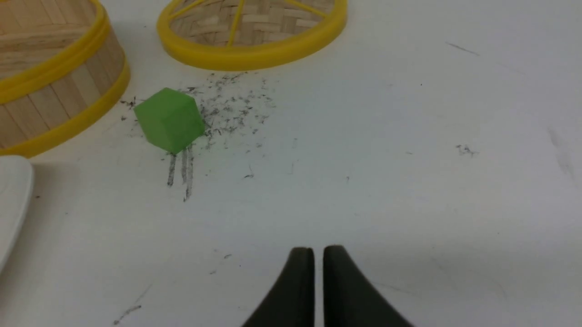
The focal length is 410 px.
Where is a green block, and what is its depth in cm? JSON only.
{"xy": [170, 121], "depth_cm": 31.0}
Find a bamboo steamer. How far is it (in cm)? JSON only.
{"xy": [63, 65], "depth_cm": 32.9}
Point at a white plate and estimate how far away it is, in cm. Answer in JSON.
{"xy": [17, 173], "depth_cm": 29.5}
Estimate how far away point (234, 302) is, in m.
0.23
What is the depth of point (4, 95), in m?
0.30
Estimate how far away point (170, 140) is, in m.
0.32
